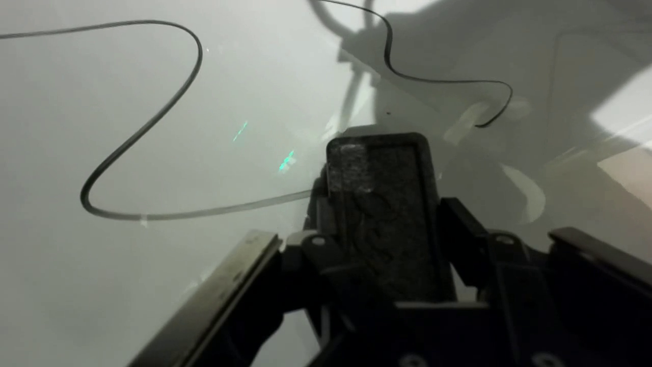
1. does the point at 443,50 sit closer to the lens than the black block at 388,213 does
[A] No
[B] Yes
A
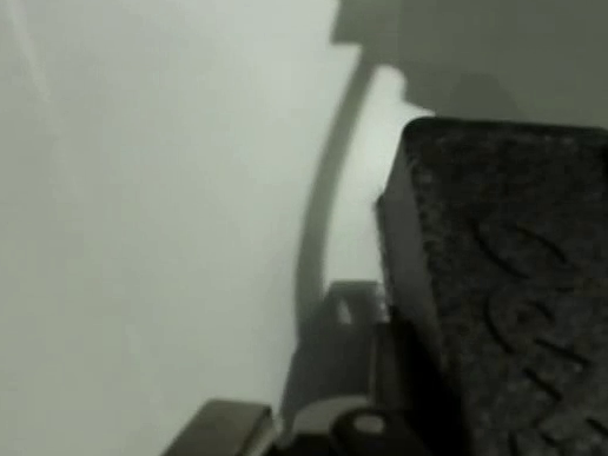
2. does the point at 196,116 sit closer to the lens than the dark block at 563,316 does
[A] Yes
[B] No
B
